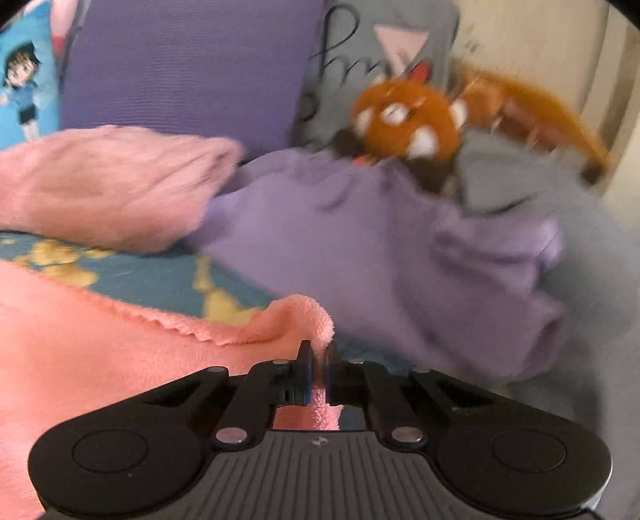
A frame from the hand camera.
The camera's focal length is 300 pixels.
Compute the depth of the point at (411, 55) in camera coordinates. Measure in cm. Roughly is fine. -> 40 cm.
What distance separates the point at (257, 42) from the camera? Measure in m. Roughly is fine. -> 0.35 m.
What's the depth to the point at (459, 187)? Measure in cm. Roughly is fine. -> 34 cm.
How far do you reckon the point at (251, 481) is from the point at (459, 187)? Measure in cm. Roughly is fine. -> 39 cm.
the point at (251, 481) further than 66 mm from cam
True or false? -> False.
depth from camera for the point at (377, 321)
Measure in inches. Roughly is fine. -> 9 in.
